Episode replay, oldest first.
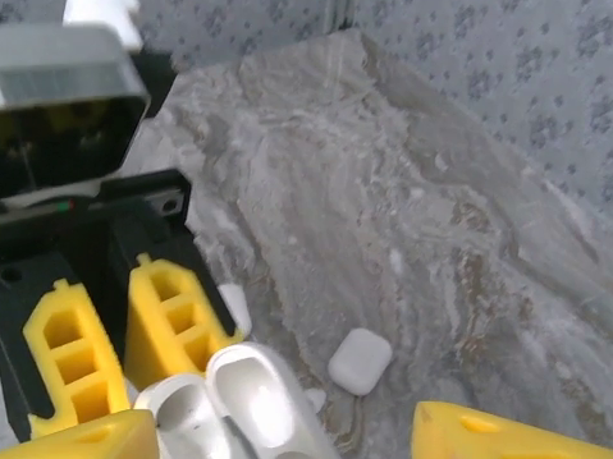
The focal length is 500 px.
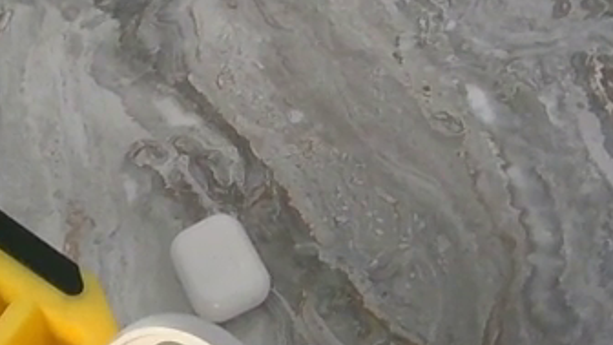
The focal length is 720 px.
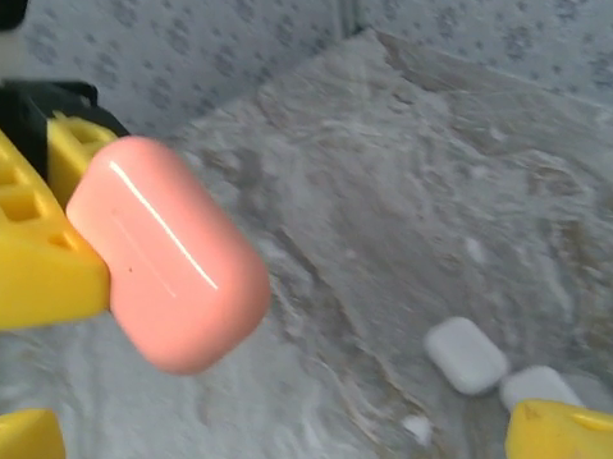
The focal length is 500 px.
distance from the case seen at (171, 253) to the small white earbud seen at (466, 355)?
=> It's about 0.313 m.
